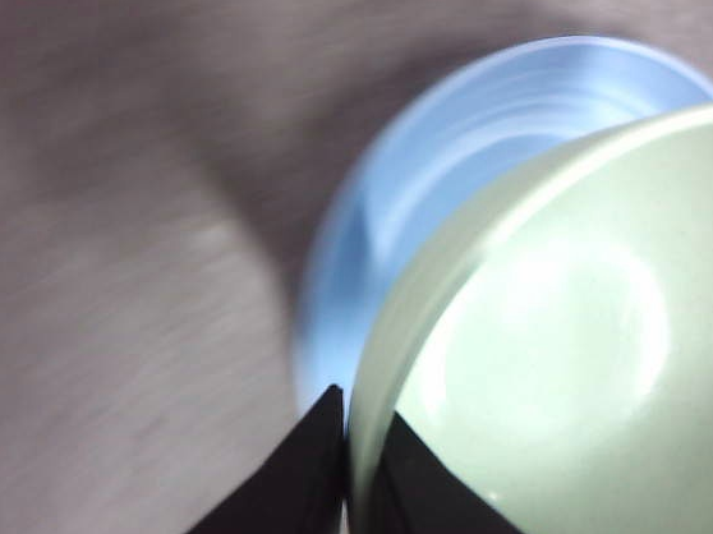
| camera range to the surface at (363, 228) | 20cm. |
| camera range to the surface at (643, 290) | 16cm. |
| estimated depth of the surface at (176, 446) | 21cm. |
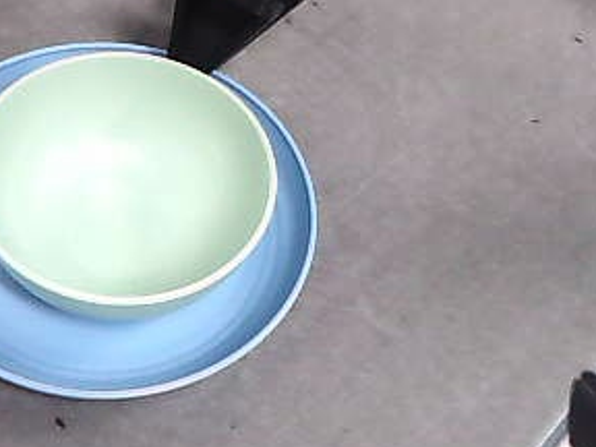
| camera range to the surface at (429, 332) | 46cm. |
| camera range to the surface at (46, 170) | 47cm. |
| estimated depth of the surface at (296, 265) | 45cm. |
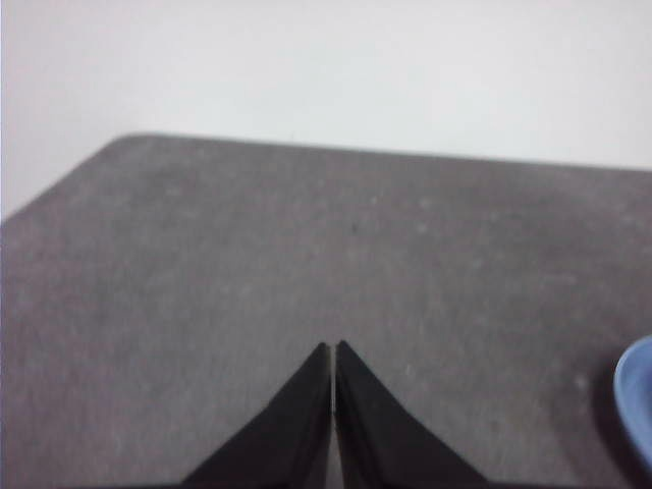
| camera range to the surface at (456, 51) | 67cm. |
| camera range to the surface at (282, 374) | 30cm. |
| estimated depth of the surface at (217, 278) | 39cm. |
